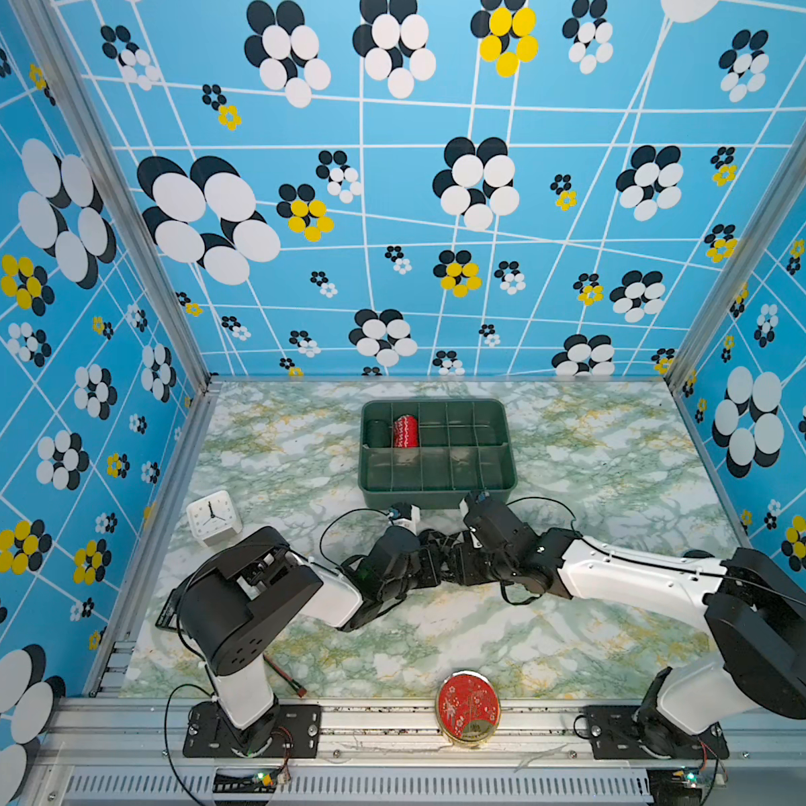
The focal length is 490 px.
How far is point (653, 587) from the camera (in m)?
0.51
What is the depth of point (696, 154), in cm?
86.2
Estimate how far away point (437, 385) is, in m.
1.22
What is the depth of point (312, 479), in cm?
105.0
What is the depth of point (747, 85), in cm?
77.9
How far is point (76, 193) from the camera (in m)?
0.79
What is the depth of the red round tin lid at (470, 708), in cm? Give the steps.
Edges: (436, 708), (503, 708)
True span ≈ 10.0 cm
Span in the image = 503 − 436 = 67 px
Distance = focal length × true span / span in the image = 490 × 10.0 / 67 = 73.1 cm
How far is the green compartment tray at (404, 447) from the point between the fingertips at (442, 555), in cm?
23.6
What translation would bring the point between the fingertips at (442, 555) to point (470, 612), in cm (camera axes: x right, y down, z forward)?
4.5, 8.5, -5.3
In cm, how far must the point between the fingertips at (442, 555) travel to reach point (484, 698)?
24.9
